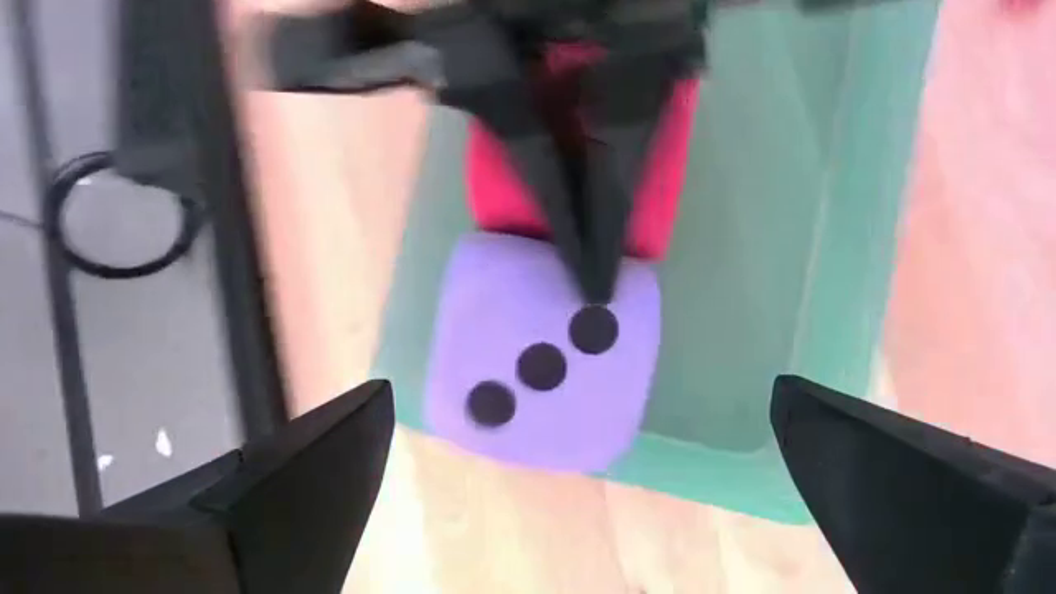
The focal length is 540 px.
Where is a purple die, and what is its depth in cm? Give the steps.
Pixel: (545, 360)
Opposite edges: (435, 334), (650, 376)
Span in the image = √((650 − 435)² + (376 − 334)²) = 219 px
True span ≈ 7.6 cm
Depth = focal length × true span / span in the image = 540 × 7.6 / 219 = 18.7 cm
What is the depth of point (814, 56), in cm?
25.3
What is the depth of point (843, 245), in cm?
24.6
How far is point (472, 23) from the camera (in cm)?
13.9
